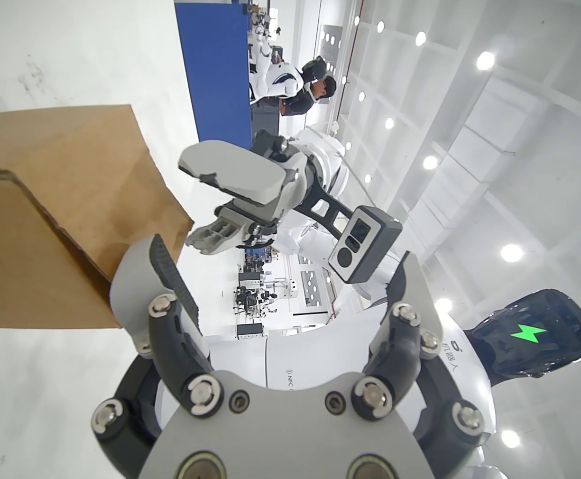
Where along the depth axis is pixel [527, 198], counting from the camera in m? A rough figure will do. About 3.6 metres
Where along the depth axis is pixel [468, 102], counting from the camera in m? A rough figure will do. About 4.3 metres
Where along the depth axis is pixel [465, 250], counting from the camera in m? A rough figure will do. About 4.7 metres
Where along the depth axis is pixel [367, 77], counting from the camera in m? A rough figure will do. About 6.2 metres
